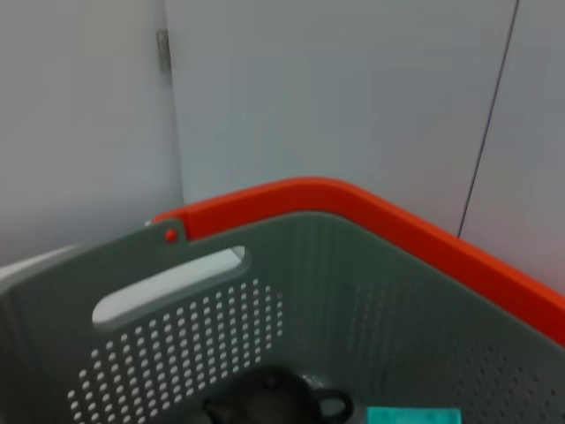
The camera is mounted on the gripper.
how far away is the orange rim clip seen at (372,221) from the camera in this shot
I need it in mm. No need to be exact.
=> 371 millimeters
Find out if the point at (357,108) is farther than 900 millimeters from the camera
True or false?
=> False
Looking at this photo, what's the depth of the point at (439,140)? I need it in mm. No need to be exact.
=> 381 millimeters
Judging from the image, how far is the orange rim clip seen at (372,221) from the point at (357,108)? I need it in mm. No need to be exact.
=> 111 millimeters
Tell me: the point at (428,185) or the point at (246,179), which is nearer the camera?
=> The point at (428,185)
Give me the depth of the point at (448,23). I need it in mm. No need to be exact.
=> 354 millimeters
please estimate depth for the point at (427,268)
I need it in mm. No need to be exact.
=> 346 millimeters
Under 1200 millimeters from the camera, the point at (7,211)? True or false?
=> True
